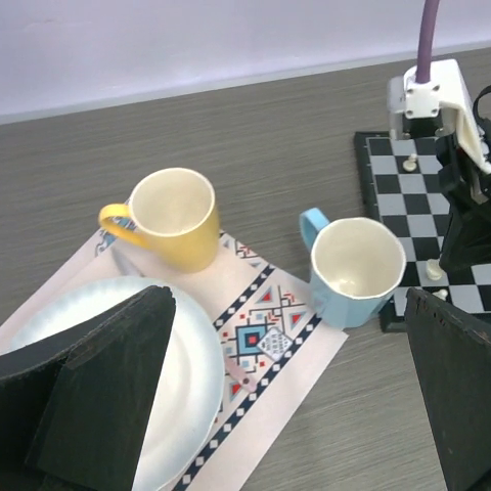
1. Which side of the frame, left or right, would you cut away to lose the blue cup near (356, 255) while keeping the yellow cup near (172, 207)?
Right
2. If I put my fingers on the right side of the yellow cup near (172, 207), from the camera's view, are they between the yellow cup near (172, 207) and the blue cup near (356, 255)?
Yes
